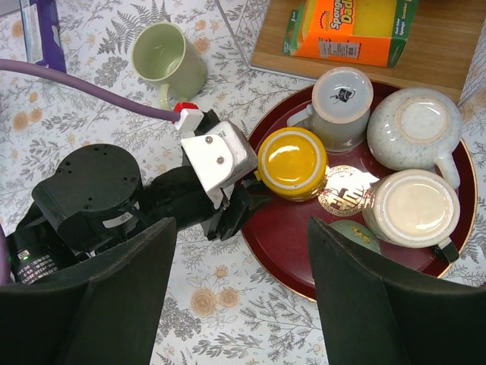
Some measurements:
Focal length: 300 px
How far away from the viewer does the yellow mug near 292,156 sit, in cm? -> 34.9 centimeters
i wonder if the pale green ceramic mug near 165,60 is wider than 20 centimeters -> No
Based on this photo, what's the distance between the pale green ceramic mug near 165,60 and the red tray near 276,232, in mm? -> 320 millimeters
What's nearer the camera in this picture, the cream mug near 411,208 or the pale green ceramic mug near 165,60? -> The cream mug
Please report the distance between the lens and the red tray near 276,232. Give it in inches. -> 17.0 inches
